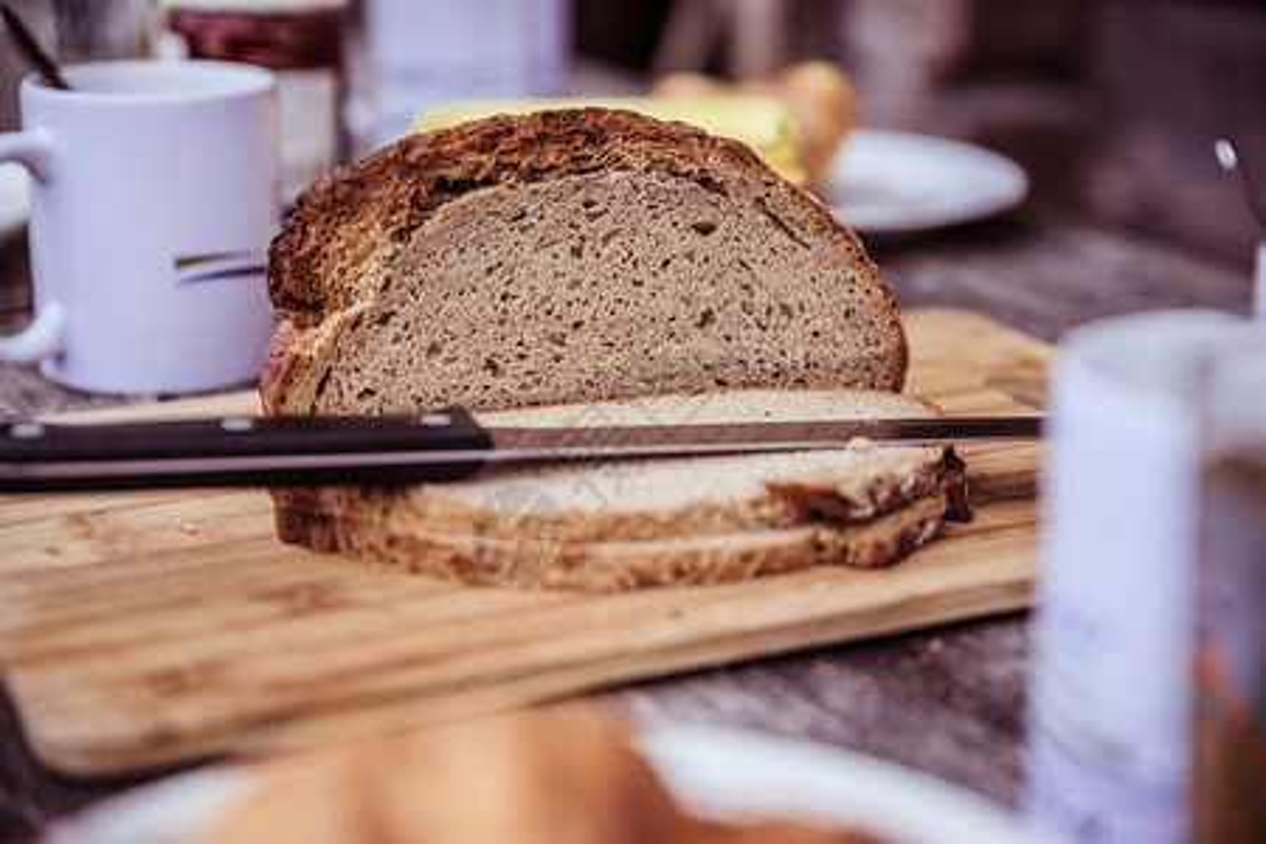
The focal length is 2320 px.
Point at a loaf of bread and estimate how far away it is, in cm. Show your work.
Pixel: (651, 502)
Edges: (285, 530), (960, 479)
Apparent span = √((960 - 285)² + (530 - 479)²) = 677 px
True span ≈ 16.6 cm
Distance from the camera = focal length × true span / apparent span = 2320 × 16.6 / 677 = 56.9 cm
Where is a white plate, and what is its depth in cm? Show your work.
Pixel: (918, 184)
Edges: (828, 181), (1028, 184)
Apparent span = √((1028 - 828)² + (184 - 181)²) = 200 px
True span ≈ 8.2 cm
Distance from the camera = focal length × true span / apparent span = 2320 × 8.2 / 200 = 95.1 cm
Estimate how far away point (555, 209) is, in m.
0.629
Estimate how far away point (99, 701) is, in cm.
50.7
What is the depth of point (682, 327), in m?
0.647
